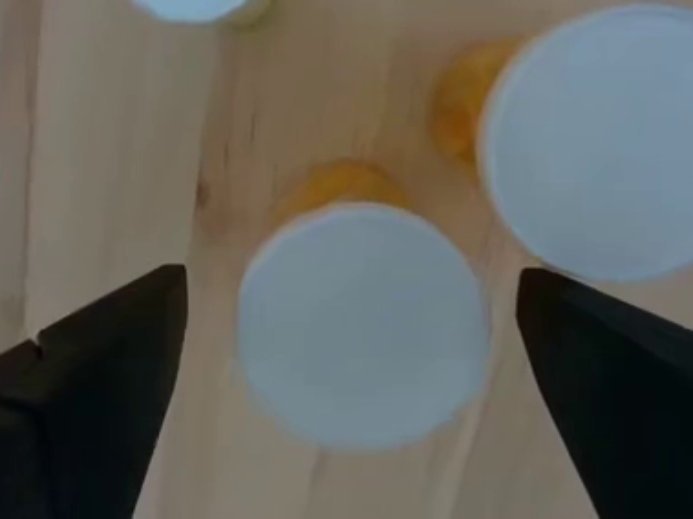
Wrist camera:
The distance between the camera and the white cap at pixel (362, 311) comes out to four inches.
